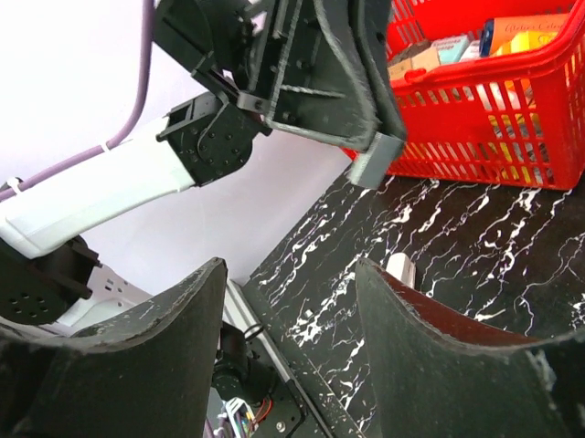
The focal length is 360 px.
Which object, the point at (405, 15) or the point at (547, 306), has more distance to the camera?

the point at (405, 15)

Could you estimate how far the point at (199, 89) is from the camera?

67.4 centimetres

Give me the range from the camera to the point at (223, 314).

78.3 centimetres

